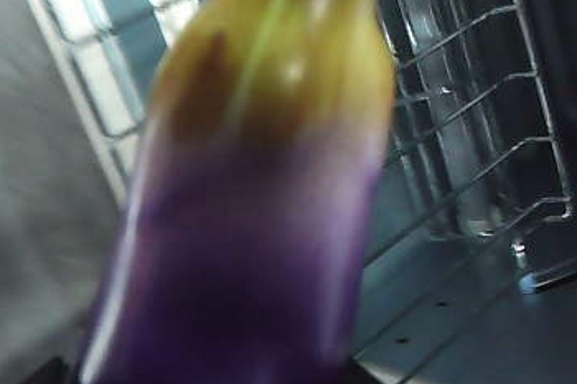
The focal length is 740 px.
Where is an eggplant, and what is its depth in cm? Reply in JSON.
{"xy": [215, 351], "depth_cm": 9.4}
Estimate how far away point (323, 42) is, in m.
0.096
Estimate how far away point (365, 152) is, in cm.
10.0
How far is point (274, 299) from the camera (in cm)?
9.5
